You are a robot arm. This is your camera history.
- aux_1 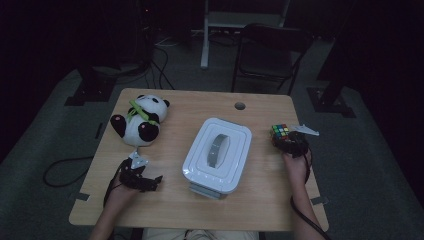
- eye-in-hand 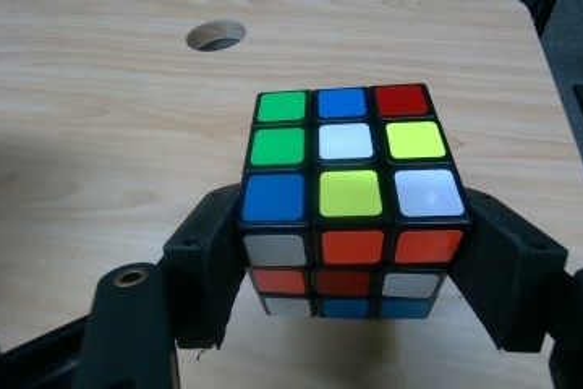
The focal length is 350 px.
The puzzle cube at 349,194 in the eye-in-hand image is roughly 5 cm across.
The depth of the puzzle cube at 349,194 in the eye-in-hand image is 8 cm.
